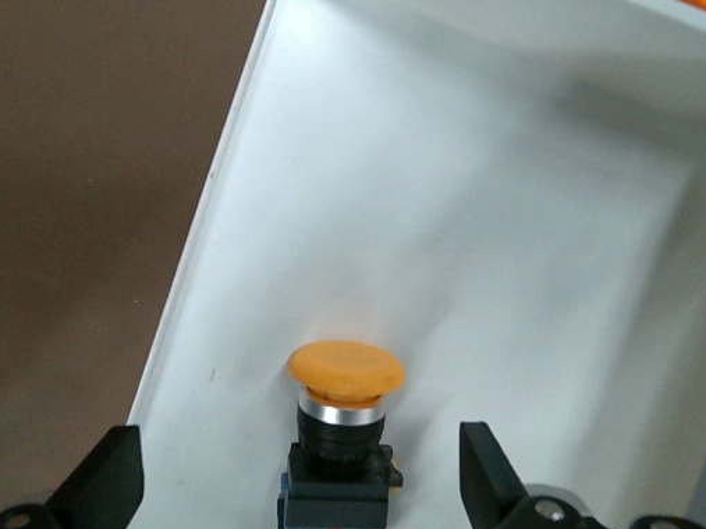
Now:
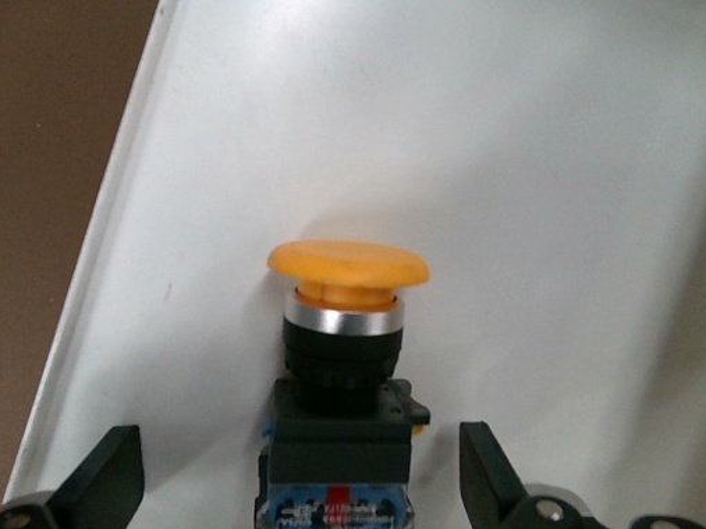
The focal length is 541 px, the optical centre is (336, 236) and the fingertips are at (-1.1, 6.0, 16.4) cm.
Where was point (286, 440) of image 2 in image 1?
[297, 498]
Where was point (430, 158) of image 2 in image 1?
[410, 276]
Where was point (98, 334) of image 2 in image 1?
[160, 406]
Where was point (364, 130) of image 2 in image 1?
[359, 257]
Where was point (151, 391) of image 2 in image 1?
[197, 449]
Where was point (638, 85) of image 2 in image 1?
[578, 215]
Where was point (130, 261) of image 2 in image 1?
[184, 352]
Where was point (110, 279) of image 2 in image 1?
[170, 365]
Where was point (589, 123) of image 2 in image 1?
[538, 245]
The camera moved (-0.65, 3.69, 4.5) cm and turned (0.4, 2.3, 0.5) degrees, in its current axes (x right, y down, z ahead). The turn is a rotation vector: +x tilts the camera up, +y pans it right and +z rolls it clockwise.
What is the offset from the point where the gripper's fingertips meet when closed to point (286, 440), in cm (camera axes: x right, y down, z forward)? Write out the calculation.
In image 1: (297, 498)
Lens distortion: small
With the camera's turn undone = (297, 498) rotated by (-0.4, -2.3, -0.5) degrees = (277, 504)
Disparity in y = 504 − 440 = 64 px
Pixels from centre = 504 − 236 = 268 px
Depth = (focal length × move down − pixels from centre × move ahead) / disparity = (541 × 3.69 − 268 × 4.5) / 64 = (1996.29 − 1206) / 64 = 790.29 / 64 = 12.3 cm
Right of the camera = (x − centre x) × depth / focal length = (286 − 336) × 12.3 / 541 = -1.1 cm
Down from the camera = (y − centre y) × depth / focal length = (440 − 236) × 12.3 / 541 = 4.6 cm
Offset = (right, down, depth) − fingertips = (-1.1, 4.6, 12.3) − (-1.1, 6.0, 16.4) = (0.0, -1.4, -4.1) cm
Between the fingers? maybe
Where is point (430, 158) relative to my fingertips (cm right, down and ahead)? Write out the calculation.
In image 1: (410, 276)
Lens distortion: small
With the camera's turn undone = (410, 276) rotated by (-0.4, -2.3, -0.5) degrees = (388, 279)
Disparity in y = 279 − 158 = 121 px
Pixels from centre = 279 − 236 = 43 px
Depth = (focal length × move down − pixels from centre × move ahead) / disparity = (541 × 3.69 − 43 × 4.5) / 121 = (1996.29 − 193.5) / 121 = 1802.79 / 121 = 14.9 cm
Right of the camera = (x − centre x) × depth / focal length = (430 − 336) × 14.9 / 541 = 2.6 cm
Down from the camera = (y − centre y) × depth / focal length = (158 − 236) × 14.9 / 541 = -2.1 cm
Offset = (right, down, depth) − fingertips = (2.6, -2.1, 14.9) − (-1.1, 6.0, 16.4) = (3.7, -8.1, -1.5) cm
Between the fingers? no
